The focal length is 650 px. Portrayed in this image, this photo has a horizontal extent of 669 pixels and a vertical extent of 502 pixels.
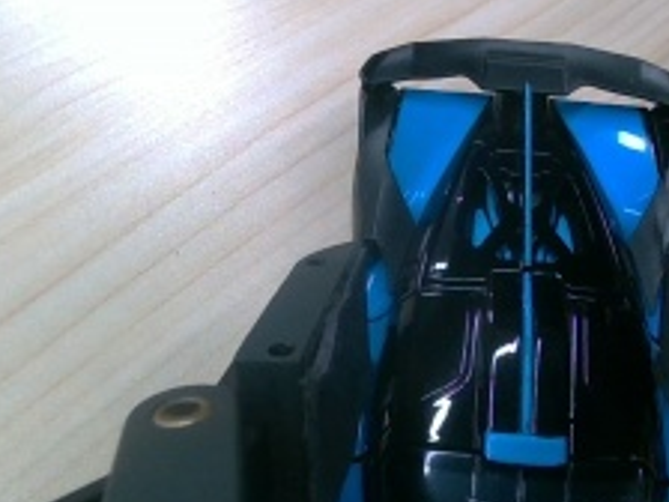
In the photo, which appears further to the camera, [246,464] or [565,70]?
[565,70]

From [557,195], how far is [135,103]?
12.2 centimetres

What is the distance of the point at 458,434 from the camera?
0.279 feet

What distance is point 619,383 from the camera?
85mm

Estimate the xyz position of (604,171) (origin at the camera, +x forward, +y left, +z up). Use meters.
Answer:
(0.107, -0.047, 0.014)

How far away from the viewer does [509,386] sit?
86mm

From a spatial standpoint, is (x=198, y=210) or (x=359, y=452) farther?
(x=198, y=210)

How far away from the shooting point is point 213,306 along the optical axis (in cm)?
14.5

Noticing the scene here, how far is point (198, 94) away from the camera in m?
0.18

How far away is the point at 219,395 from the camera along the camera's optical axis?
0.236 ft

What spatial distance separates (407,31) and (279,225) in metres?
0.08

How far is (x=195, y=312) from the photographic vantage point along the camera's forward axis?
0.475ft

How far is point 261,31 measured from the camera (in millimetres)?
194

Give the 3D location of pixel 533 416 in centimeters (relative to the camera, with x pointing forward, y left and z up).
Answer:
(8.4, -2.7, -2.2)

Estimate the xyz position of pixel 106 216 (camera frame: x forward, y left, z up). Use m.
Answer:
(0.161, 0.051, 0.008)

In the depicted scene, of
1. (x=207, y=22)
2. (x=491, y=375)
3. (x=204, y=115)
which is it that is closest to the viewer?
(x=491, y=375)

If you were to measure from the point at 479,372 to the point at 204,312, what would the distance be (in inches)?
2.90

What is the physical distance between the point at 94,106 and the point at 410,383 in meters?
0.13

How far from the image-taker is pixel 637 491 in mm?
79

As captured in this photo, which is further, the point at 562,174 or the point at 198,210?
the point at 198,210

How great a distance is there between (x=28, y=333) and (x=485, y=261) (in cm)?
9.9

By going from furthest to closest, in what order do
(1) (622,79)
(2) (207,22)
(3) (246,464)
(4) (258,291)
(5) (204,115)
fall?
(2) (207,22)
(5) (204,115)
(4) (258,291)
(1) (622,79)
(3) (246,464)
